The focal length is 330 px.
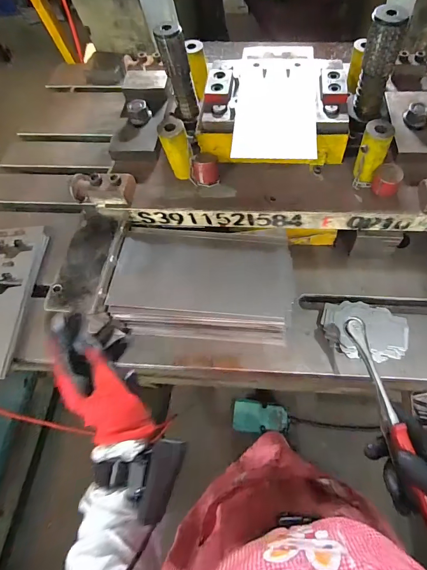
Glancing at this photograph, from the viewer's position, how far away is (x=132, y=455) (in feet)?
1.29

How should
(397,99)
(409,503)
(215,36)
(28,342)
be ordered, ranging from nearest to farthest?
1. (409,503)
2. (397,99)
3. (28,342)
4. (215,36)

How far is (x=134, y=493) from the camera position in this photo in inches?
15.09

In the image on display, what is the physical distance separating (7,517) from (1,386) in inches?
18.56

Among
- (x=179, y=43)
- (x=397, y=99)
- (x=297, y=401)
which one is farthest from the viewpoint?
(x=297, y=401)

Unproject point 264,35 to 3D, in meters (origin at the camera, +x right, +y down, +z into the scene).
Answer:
(0.370, -1.828, 2.118)

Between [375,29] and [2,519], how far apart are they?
1749 millimetres

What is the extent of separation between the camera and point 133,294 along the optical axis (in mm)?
525

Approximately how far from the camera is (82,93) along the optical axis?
0.89 metres

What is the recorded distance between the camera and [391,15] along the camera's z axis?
0.34 metres

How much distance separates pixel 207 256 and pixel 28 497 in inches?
57.96

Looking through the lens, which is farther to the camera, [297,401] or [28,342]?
[297,401]

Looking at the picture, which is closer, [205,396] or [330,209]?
[330,209]

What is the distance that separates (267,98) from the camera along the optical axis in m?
0.47

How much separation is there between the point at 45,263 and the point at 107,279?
236 millimetres

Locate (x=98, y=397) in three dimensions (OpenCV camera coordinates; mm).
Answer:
(-115, 111, 395)

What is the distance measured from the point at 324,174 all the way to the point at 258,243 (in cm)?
15.7

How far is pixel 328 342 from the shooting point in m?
0.53

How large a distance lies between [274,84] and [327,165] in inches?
6.17

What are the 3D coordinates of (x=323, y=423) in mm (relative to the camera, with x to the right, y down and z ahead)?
(422, 500, 1278)

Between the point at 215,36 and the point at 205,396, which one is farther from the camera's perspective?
the point at 215,36

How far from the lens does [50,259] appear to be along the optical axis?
0.69 meters

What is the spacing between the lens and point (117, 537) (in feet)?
1.25
